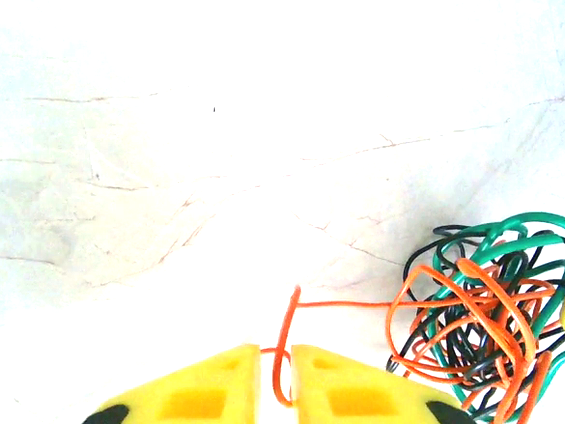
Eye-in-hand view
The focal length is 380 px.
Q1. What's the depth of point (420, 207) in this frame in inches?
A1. approximately 6.0 inches

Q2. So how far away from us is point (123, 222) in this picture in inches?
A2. approximately 4.1 inches

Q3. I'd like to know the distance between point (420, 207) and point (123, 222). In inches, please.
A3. approximately 4.3 inches

